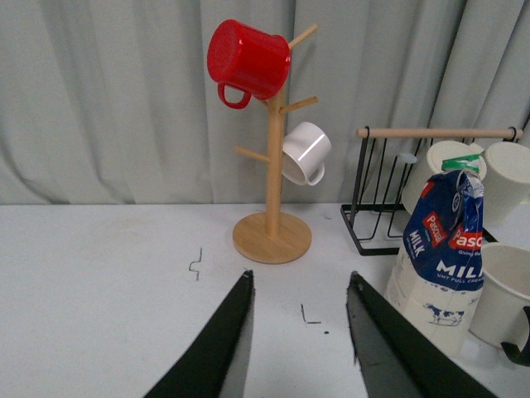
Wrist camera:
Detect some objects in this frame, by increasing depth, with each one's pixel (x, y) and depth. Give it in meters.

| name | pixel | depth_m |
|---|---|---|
| milk carton | [436, 281] | 0.298 |
| red mug | [242, 56] | 0.338 |
| white mug | [499, 317] | 0.352 |
| white mug | [506, 184] | 0.425 |
| white mug | [430, 165] | 0.428 |
| white mug | [305, 148] | 0.469 |
| wooden mug tree | [272, 235] | 0.521 |
| black wire rack | [376, 206] | 0.616 |

